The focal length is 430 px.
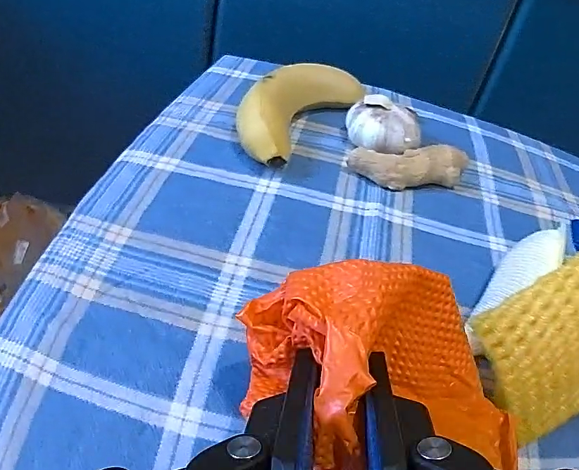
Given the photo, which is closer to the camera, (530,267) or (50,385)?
(50,385)

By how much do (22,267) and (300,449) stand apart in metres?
0.678

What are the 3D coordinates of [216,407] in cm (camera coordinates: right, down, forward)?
(-3.1, 6.9, 16.5)

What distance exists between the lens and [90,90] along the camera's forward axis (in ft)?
1.746

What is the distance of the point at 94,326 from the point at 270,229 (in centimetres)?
10.8

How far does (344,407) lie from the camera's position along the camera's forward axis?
0.299 ft

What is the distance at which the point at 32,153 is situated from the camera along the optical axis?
0.591 m

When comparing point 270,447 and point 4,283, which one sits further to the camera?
point 4,283

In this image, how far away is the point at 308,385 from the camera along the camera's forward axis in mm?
99

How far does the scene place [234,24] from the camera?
49.1 centimetres

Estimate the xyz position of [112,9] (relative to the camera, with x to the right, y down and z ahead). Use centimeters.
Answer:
(-22.7, -27.7, 45.6)

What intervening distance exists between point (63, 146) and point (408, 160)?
0.535m

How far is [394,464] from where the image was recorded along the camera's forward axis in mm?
71

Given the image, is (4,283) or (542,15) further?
(4,283)

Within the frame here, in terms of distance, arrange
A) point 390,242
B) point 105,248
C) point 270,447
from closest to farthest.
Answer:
point 270,447, point 105,248, point 390,242

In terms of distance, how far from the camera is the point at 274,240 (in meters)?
0.236

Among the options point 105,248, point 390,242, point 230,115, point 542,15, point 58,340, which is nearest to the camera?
point 58,340

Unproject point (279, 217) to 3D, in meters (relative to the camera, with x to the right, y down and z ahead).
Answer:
(-0.006, -0.010, 0.250)

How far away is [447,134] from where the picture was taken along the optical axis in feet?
1.142

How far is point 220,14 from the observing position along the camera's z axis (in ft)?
1.575

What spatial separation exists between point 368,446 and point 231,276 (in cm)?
14.1

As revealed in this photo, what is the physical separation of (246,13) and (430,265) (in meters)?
0.399

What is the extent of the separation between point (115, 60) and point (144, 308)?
17.32 inches
